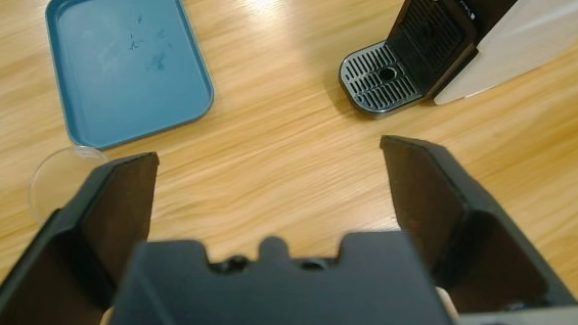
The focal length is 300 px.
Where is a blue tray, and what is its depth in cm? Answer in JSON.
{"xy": [133, 79], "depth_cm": 36.9}
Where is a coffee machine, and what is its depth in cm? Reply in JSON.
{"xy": [493, 8], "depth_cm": 22.6}
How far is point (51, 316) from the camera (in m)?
0.068
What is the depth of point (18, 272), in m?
0.063
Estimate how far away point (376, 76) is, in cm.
34.7
